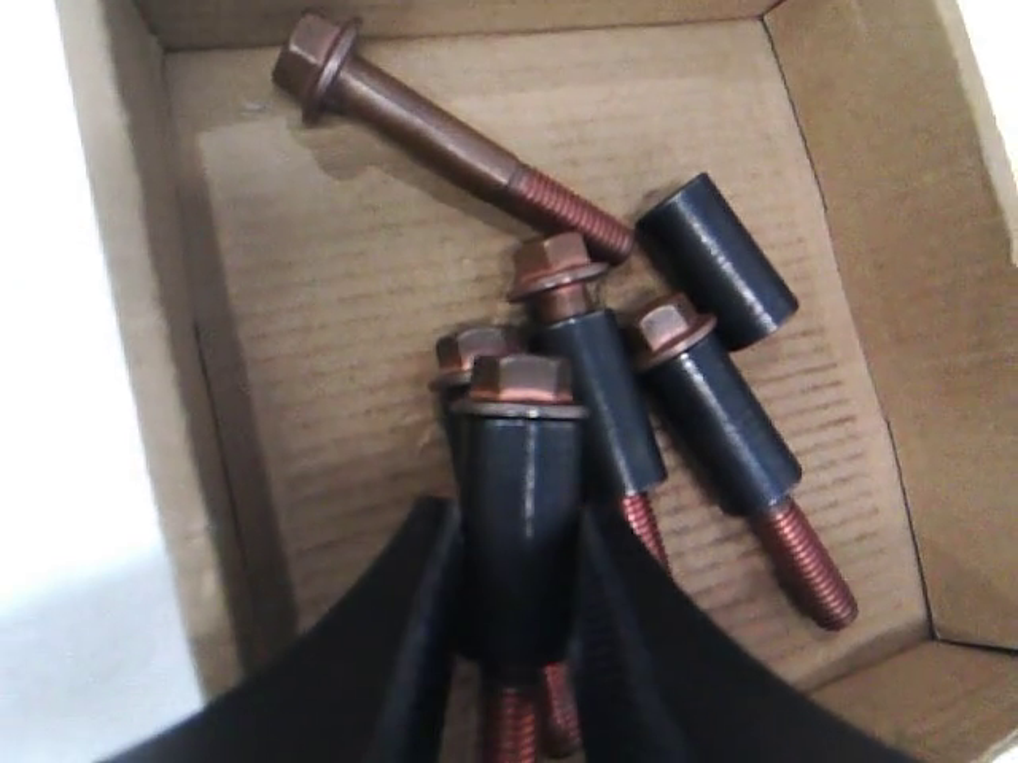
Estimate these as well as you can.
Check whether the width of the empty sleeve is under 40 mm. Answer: Yep.
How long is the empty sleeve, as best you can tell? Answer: ~32 mm.
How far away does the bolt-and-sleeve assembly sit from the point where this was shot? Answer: ~107 mm.
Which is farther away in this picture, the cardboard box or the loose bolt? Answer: The cardboard box.
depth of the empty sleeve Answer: ~146 mm.
